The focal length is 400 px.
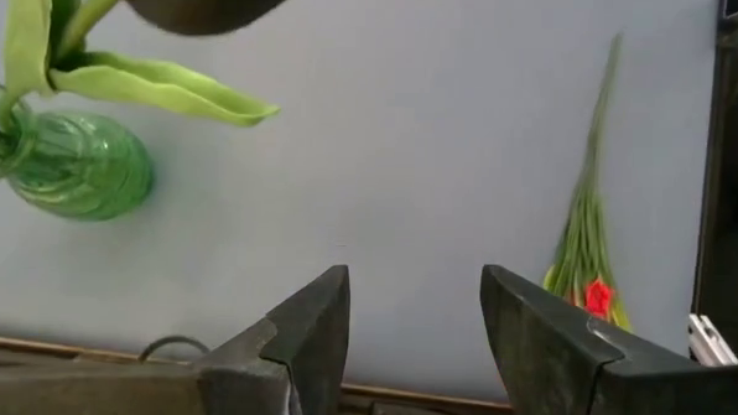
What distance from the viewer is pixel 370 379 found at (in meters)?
0.319

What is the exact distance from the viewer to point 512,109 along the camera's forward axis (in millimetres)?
368

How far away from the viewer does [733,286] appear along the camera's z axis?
0.379m

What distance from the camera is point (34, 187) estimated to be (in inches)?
9.20

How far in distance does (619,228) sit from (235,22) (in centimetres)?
39.4

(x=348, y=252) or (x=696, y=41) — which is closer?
(x=348, y=252)

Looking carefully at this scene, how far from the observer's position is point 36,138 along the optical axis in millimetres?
209

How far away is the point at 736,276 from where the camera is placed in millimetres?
381

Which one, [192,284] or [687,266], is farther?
[687,266]

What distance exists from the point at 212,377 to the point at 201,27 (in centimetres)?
6.3

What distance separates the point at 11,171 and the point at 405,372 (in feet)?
0.931

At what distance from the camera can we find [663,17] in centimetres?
40.4

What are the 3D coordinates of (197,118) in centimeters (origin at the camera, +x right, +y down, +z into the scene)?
(-13.9, -7.2, 32.9)

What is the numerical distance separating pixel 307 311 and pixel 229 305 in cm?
26.1

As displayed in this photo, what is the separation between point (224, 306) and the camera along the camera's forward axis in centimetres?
31.2

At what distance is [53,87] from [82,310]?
0.232m

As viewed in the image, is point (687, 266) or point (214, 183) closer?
point (214, 183)

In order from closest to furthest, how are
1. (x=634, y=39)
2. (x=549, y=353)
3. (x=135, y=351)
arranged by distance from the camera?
(x=549, y=353) < (x=135, y=351) < (x=634, y=39)

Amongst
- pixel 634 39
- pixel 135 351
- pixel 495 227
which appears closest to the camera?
pixel 135 351

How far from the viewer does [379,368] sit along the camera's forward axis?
0.321m

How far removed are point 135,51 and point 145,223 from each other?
0.140 m

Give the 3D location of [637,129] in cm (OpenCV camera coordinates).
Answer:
(26.1, -7.6, 38.3)

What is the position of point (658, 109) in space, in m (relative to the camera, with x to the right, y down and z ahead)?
(0.287, -0.097, 0.390)
